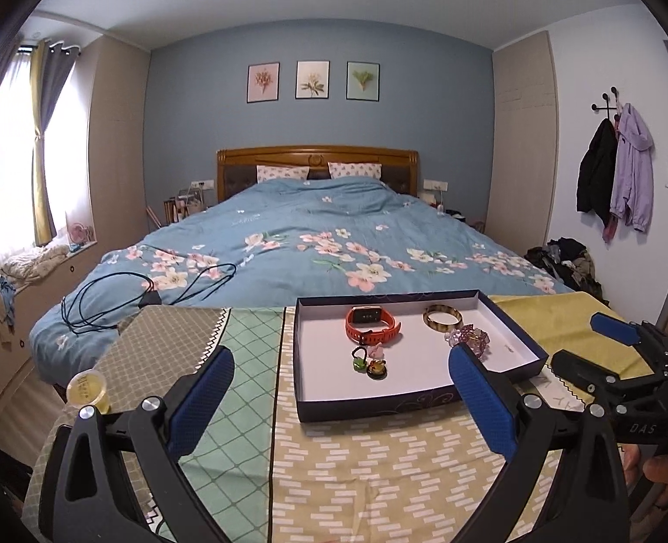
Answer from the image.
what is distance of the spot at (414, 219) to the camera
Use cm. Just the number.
143.6
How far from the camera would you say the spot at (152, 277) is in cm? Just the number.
68.5
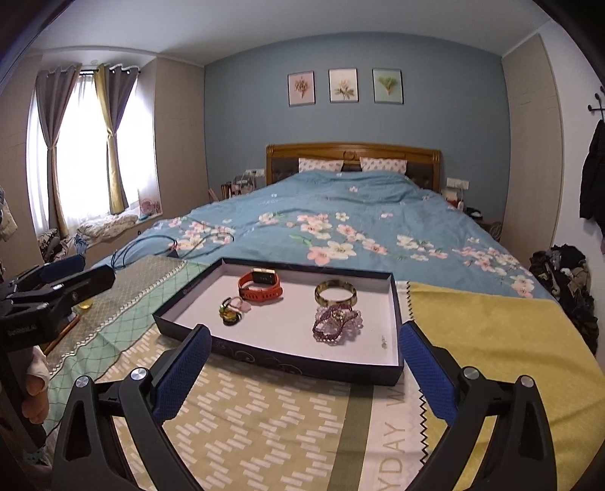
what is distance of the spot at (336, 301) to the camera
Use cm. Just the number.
31.4
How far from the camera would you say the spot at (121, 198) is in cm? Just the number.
186.6
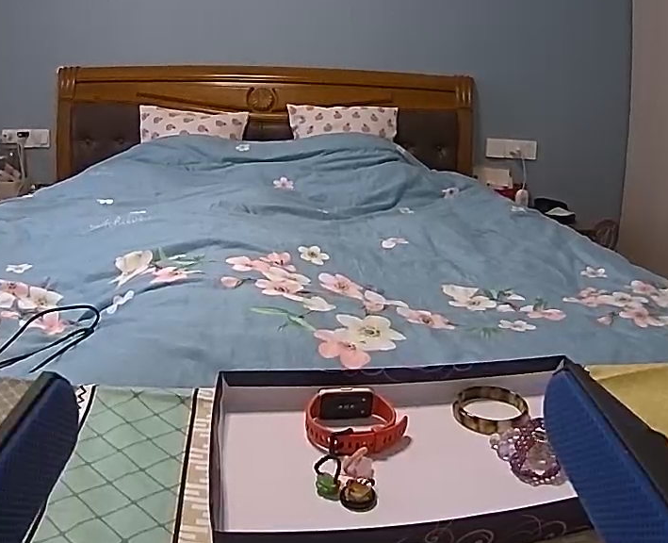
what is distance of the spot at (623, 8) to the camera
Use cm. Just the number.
240.7
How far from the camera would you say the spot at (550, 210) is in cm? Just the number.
253.5
